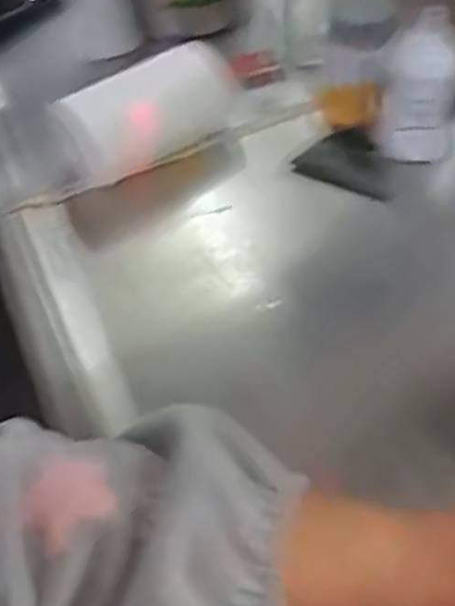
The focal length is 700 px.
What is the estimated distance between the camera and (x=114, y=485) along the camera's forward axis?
27.5 centimetres

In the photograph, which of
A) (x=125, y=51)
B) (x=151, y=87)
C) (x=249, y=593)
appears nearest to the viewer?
(x=249, y=593)

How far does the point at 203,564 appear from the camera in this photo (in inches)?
9.88

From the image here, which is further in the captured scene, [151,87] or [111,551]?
[151,87]

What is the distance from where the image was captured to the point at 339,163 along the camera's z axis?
21.62 inches

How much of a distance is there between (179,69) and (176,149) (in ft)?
0.23

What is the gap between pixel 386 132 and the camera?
55.6 cm

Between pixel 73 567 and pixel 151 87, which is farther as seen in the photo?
pixel 151 87

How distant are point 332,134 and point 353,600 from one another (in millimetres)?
403

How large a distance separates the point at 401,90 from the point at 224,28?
0.813ft

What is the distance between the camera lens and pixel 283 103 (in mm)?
630

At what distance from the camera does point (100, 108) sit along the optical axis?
552mm

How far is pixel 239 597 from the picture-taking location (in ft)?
0.83

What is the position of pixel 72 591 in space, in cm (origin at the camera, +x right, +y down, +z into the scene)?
(-5.4, 9.9, 26.3)

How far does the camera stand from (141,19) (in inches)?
25.56

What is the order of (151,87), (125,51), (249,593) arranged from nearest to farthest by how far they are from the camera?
1. (249,593)
2. (151,87)
3. (125,51)

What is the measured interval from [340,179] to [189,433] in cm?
33.5

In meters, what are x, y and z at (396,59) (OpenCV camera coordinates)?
(0.131, -0.189, 0.516)

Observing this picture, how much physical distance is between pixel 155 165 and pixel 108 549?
0.37 metres

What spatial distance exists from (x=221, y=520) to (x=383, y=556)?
0.06 m

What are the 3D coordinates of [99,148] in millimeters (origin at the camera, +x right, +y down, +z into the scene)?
(-103, -126, 560)

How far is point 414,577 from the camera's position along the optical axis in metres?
0.25
